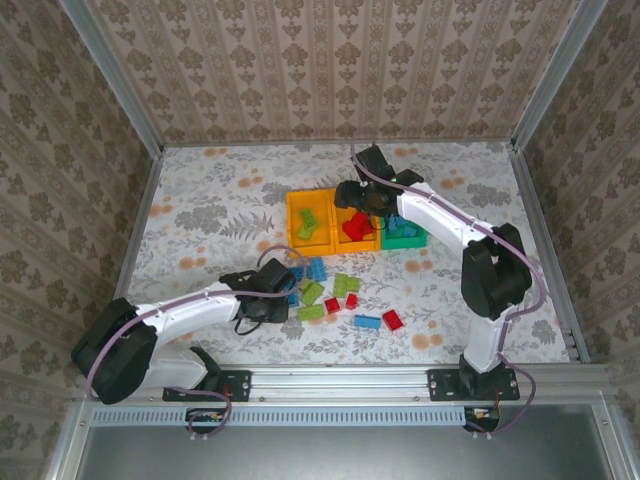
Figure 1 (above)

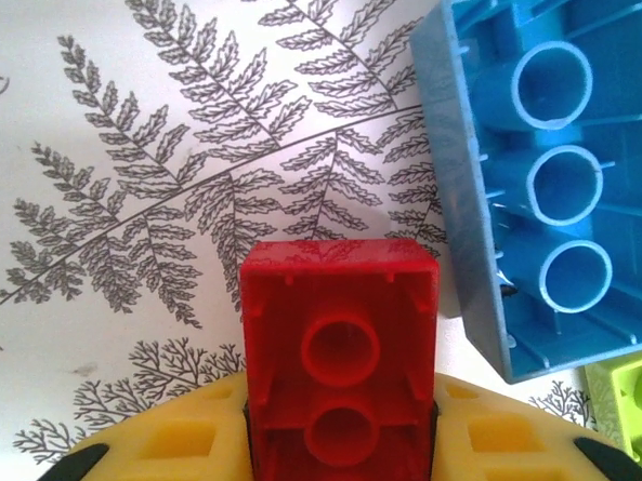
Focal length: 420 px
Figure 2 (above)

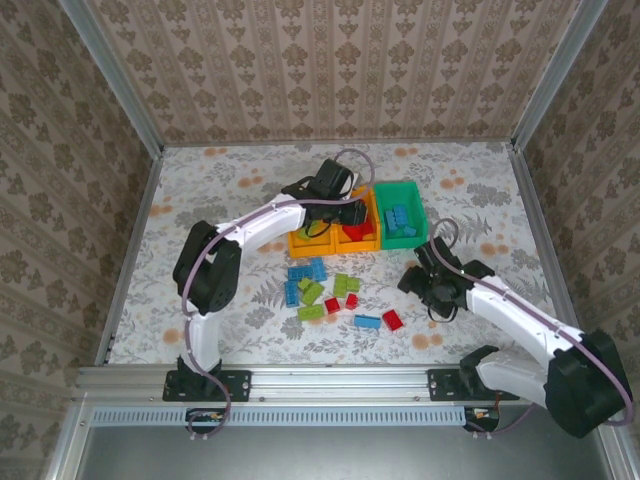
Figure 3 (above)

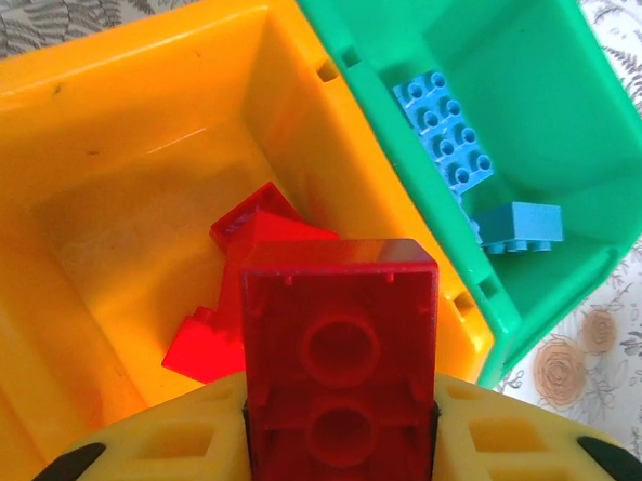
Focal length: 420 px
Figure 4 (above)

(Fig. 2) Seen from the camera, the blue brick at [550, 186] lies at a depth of 0.074 metres.
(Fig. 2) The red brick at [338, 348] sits 0.076 metres from the camera.
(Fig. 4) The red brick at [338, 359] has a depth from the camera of 0.070 metres.
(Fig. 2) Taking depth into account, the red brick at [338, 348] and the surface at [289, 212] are 0.030 metres apart.
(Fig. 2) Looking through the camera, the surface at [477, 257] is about 0.072 metres away.
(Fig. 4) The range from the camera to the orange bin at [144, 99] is 0.141 metres.
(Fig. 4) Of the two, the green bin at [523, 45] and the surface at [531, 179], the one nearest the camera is the green bin at [523, 45].
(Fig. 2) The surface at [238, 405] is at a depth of 0.075 metres.
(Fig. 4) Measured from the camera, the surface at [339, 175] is 0.146 metres away.
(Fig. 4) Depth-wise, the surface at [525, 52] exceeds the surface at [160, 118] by 0.031 metres.
